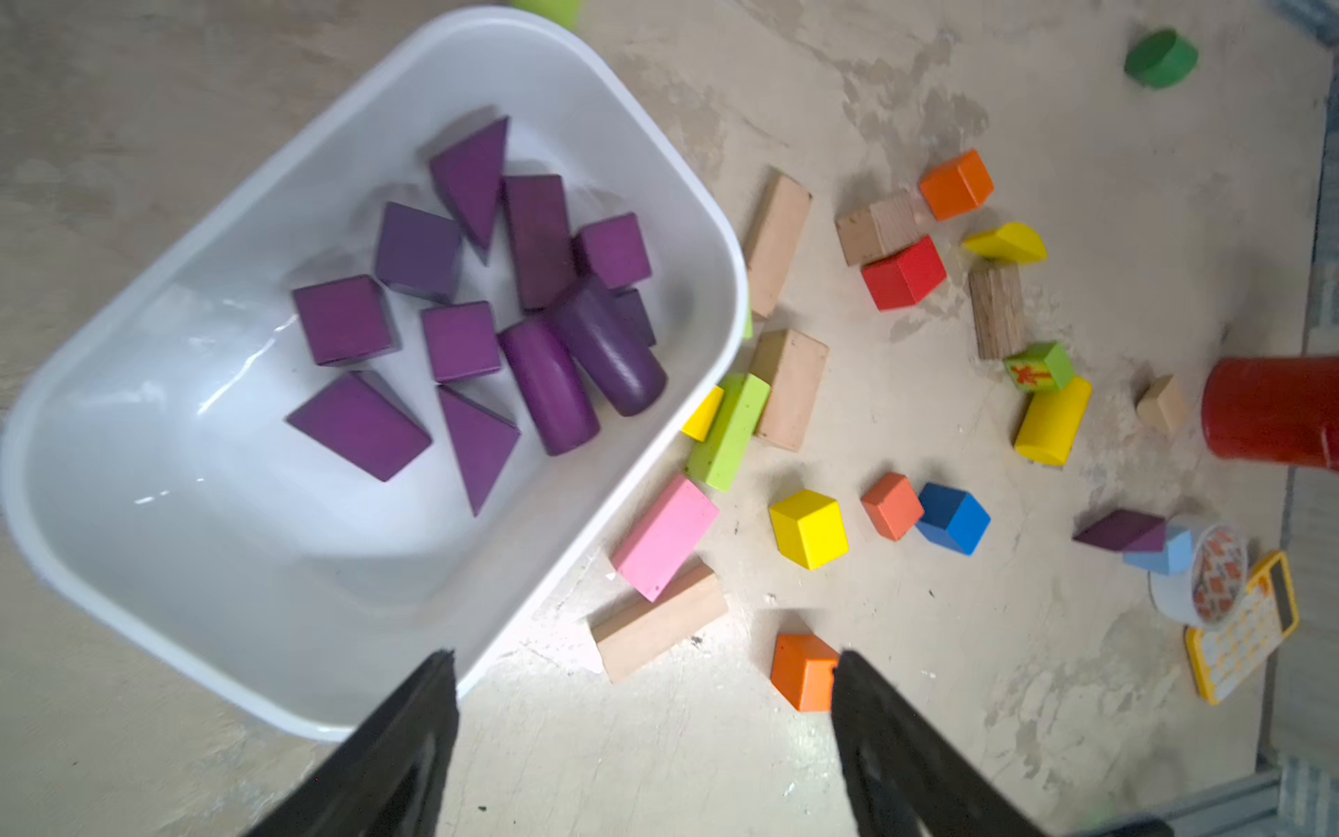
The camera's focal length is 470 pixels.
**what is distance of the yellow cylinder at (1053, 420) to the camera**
13.0 in

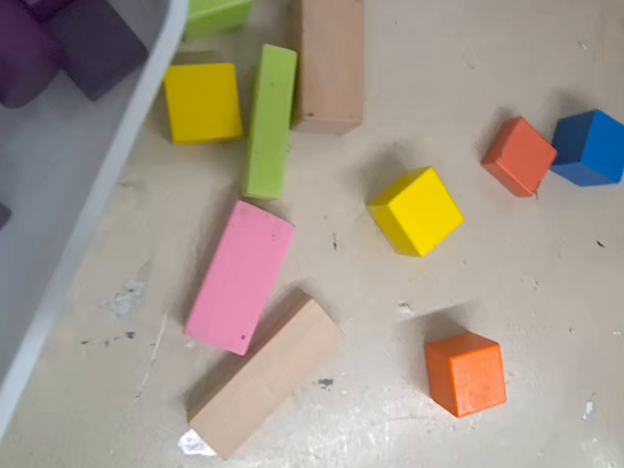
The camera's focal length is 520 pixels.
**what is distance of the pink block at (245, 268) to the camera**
9.0 in

